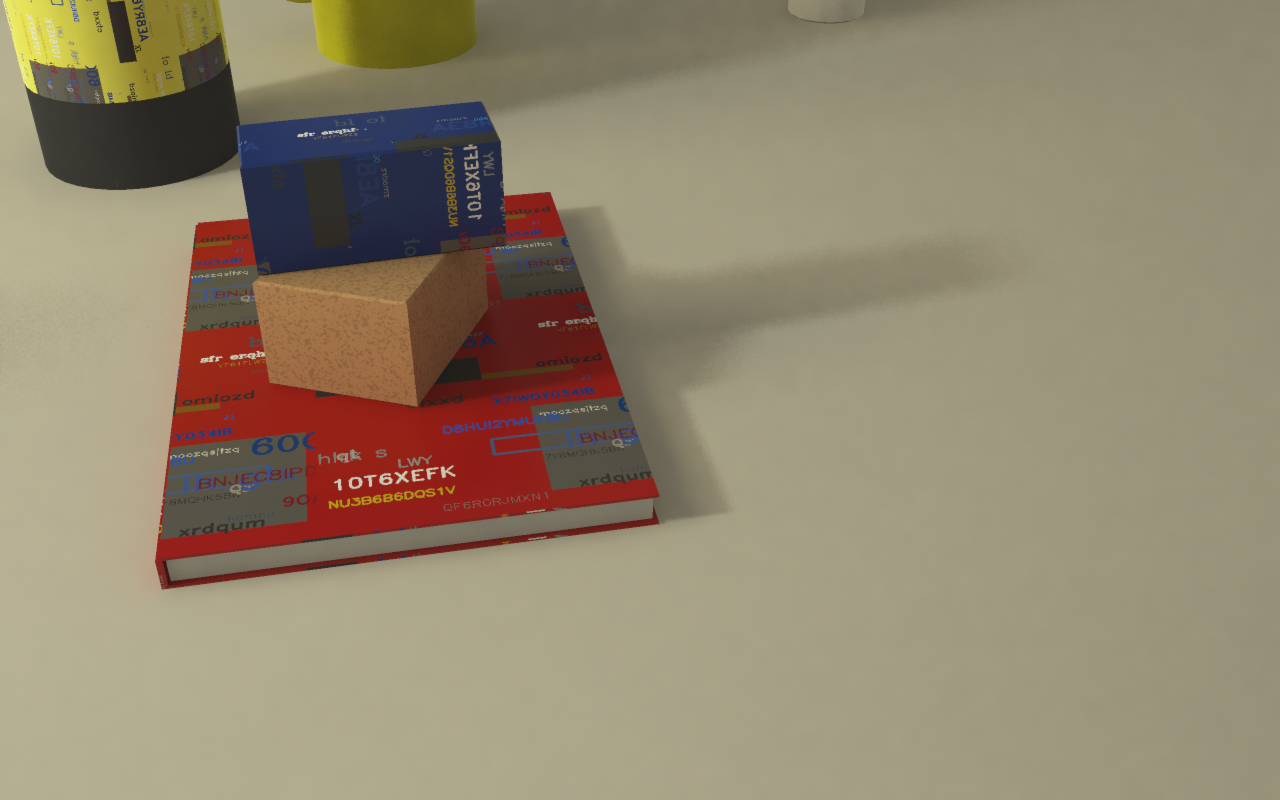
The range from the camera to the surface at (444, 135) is 0.44m.
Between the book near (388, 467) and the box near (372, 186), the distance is 0.09m.
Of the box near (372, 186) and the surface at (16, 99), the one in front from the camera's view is the box near (372, 186).
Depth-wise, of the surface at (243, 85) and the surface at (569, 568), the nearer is the surface at (569, 568).
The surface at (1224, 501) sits 0.43m from the camera.
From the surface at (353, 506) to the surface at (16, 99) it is 0.41m.
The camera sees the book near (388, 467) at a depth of 0.42m.
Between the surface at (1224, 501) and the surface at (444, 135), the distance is 0.27m.
